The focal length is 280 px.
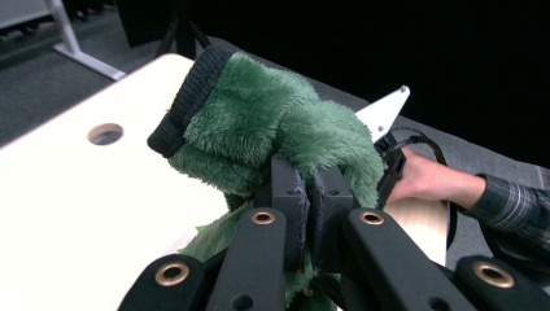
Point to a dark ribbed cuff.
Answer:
[184,97]

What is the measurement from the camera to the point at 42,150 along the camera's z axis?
0.393 meters

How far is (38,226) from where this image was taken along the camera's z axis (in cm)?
32.5

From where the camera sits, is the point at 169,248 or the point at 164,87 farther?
the point at 164,87

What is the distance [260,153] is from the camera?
0.353 ft

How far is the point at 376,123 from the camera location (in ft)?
1.042

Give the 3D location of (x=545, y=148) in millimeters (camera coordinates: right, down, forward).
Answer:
(908, -25, 940)

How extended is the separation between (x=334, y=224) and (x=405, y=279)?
0.096 ft

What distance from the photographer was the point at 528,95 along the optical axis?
2.850 feet

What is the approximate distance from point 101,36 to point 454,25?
1.950 meters

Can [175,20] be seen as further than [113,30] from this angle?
No

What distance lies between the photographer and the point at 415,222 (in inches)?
16.14

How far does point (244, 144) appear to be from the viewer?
0.350 feet

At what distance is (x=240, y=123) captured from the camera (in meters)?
0.108

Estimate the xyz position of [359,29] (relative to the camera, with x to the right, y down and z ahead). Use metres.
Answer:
(0.319, -0.476, 1.053)

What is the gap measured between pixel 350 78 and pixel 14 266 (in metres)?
1.179

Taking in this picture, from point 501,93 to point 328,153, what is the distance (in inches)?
43.40

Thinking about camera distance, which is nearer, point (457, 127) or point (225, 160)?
point (225, 160)
